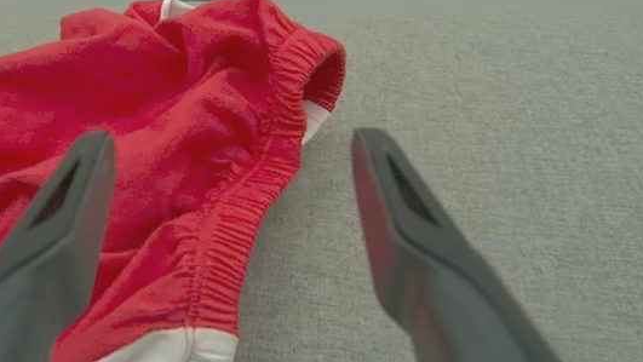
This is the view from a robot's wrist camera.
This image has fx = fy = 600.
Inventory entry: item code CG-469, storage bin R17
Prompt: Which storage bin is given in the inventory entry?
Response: The storage bin is R17.

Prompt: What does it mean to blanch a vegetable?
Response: Boil briefly, then cool quickly

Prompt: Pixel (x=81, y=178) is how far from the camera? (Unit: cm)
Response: 9.1 centimeters.

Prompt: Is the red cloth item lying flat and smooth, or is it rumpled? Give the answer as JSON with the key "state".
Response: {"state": "rumpled"}

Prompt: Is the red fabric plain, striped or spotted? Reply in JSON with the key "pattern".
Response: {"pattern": "plain"}

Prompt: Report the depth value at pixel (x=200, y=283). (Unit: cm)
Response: 17.9 centimeters.

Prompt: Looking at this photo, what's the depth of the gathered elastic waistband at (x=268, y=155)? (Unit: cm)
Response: 23.6 centimeters.

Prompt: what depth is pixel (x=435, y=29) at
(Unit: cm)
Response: 39.4 centimeters.

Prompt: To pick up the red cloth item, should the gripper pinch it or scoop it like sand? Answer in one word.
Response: Pinch

